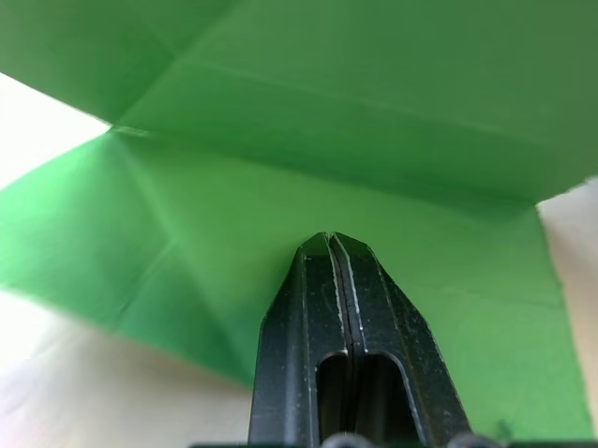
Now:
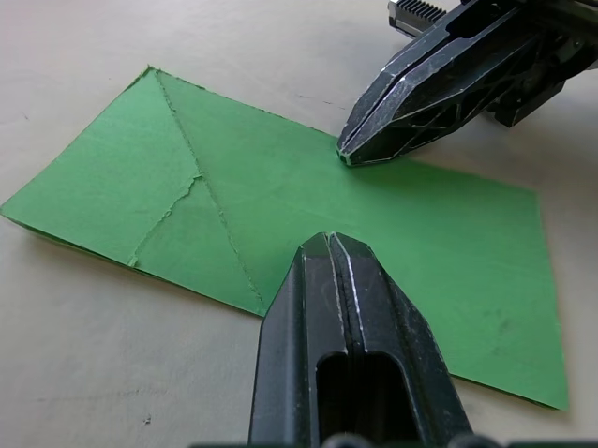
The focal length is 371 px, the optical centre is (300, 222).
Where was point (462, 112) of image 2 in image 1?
moved
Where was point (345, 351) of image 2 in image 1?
on the gripper
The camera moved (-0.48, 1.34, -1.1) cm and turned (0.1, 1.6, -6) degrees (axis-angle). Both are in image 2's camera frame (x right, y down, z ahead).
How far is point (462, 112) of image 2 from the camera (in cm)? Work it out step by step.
Match in image 1: it moved, so can't triangulate
Depth ~ 11.9 cm
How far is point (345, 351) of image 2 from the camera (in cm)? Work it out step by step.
Match in image 1: it moves with the camera, so can't triangulate
Depth ~ 5.9 cm
